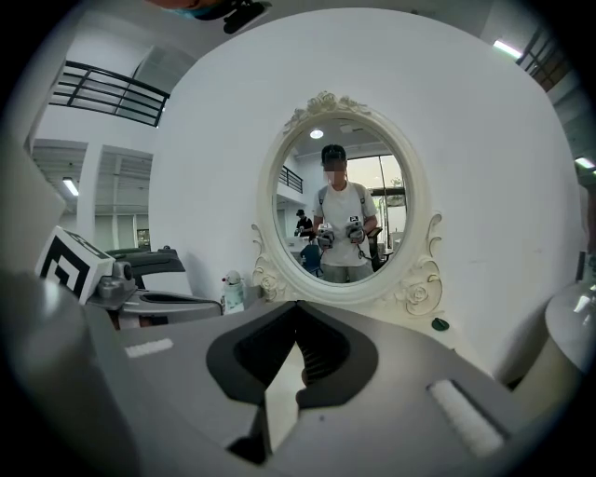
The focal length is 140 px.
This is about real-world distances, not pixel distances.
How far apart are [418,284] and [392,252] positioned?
0.12 meters

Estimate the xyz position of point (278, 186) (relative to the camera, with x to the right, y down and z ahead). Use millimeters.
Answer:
(-69, -180, 515)

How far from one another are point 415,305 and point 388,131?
1.708 ft

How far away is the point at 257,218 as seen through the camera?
0.52 meters

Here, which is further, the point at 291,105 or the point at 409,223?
the point at 291,105

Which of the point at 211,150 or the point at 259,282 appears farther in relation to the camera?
the point at 211,150

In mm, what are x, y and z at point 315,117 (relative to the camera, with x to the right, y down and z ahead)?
(62, -403, 403)

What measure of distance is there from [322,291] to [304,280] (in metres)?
0.07

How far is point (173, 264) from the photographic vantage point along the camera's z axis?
0.57 meters

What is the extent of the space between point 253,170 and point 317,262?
428 millimetres

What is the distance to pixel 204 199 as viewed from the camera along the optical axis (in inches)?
26.44

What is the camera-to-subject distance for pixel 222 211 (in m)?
0.61

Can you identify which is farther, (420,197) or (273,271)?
(273,271)

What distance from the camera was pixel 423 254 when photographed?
1.029ft

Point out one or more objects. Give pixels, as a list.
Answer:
- oval mirror [346, 219]

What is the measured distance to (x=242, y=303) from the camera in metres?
0.53

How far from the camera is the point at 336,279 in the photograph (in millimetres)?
455

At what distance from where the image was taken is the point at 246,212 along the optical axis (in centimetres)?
54.6
